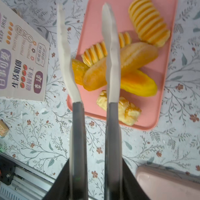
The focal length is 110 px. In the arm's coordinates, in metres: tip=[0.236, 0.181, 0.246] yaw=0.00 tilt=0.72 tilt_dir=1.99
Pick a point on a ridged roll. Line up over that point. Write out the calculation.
Ridged roll: at (149, 26)
Where the gripper would land: (95, 161)
Offset right in the picture ≈ 0.081 m
Offset up in the picture ≈ 0.249 m
Picture right, in the arm's axes = (cos(yaw), sin(yaw)) = (cos(0.00), sin(0.00)) = (1.000, 0.000)
Picture up, in the arm's axes = (-sin(yaw), cos(yaw)) = (0.000, 1.000)
Move = offset right · picture right + offset up · picture up = 0.081 · (1.000, 0.000) + 0.249 · (0.000, 1.000) = (0.081, 0.249) m
Target = tip + move = (0.236, 0.181) + (0.081, 0.249) = (0.317, 0.430) m
Length of the move = √(0.081² + 0.249²) = 0.262 m
Lined up before moving (within 0.02 m)? 0.262 ≥ 0.02, so no
